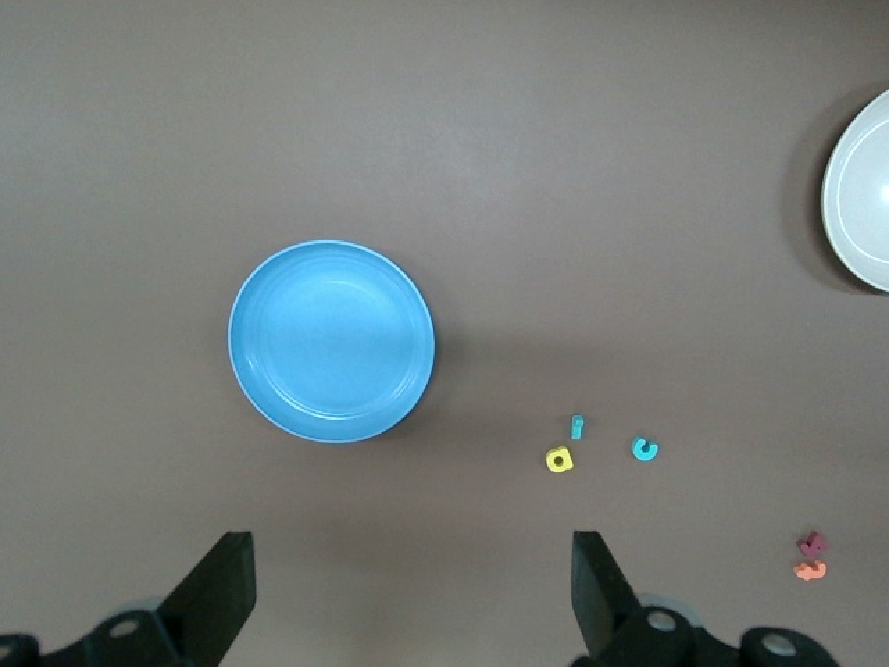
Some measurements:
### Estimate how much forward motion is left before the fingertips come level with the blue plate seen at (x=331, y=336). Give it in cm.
37.5

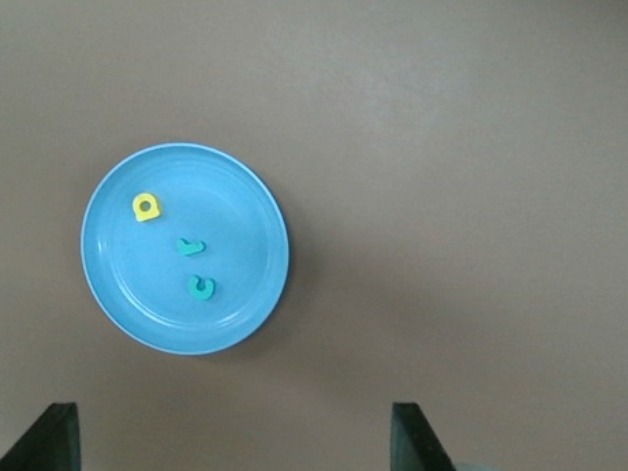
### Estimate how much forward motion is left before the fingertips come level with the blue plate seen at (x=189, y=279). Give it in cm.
34.7

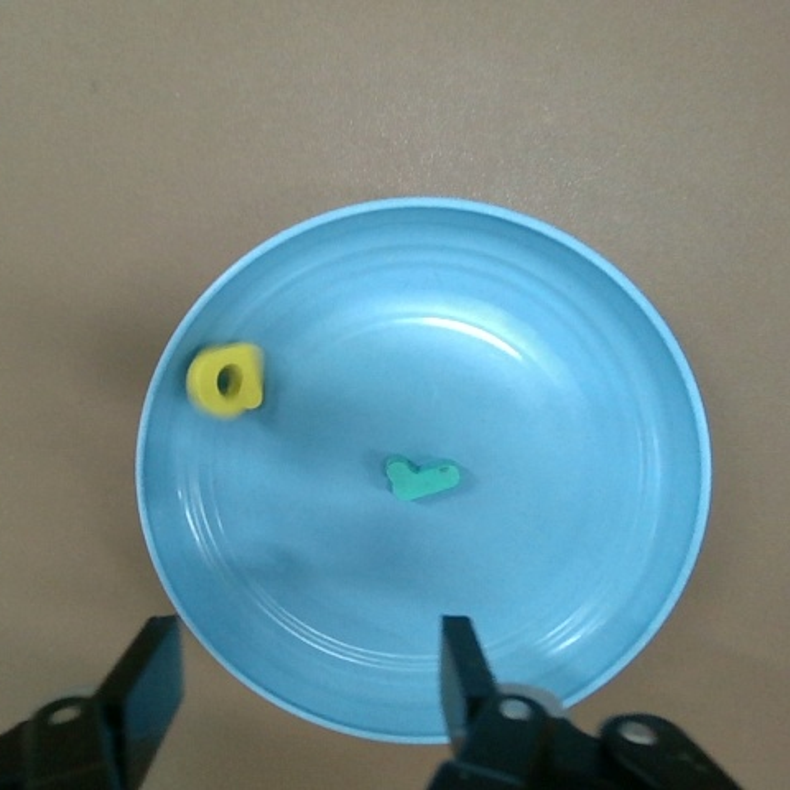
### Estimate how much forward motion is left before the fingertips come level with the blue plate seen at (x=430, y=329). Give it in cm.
7.3

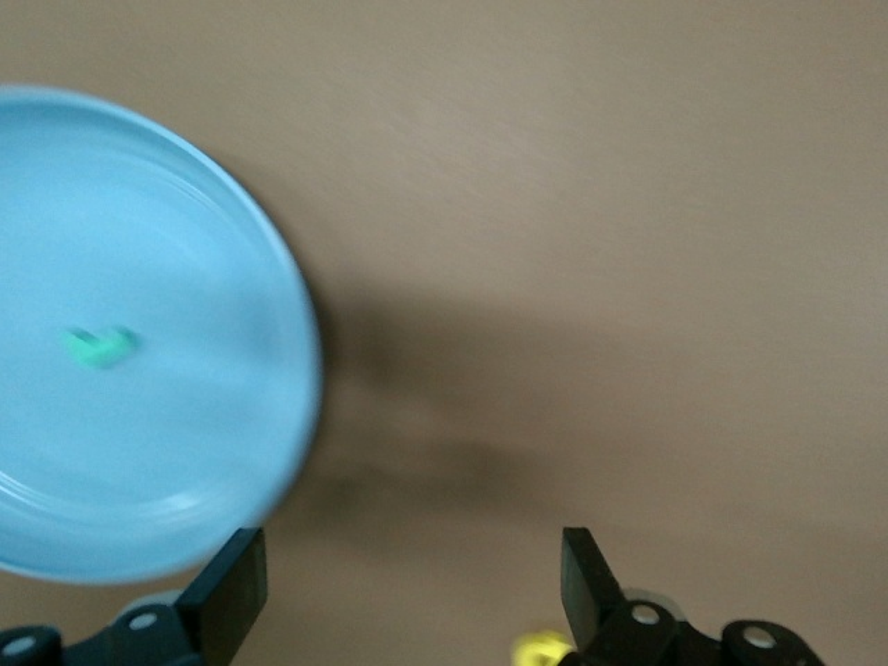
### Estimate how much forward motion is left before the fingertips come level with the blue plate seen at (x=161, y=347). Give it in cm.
7.4

